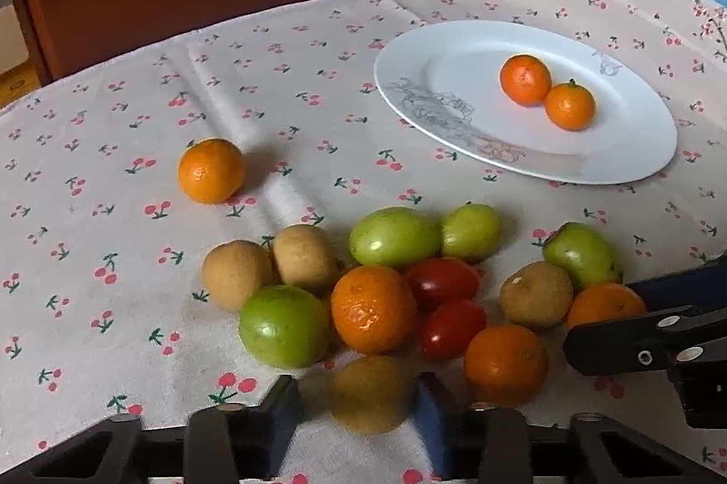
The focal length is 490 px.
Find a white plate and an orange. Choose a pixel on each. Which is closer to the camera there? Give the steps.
White plate: at (438, 74), depth ≈ 30.9 cm
Orange: at (372, 302), depth ≈ 16.4 cm
Comparison: 16.4 < 30.9
Closer: orange
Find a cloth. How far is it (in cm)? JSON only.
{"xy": [44, 299], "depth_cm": 19.4}
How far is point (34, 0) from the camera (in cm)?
26.8
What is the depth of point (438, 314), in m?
0.18
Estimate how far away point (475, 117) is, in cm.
27.7
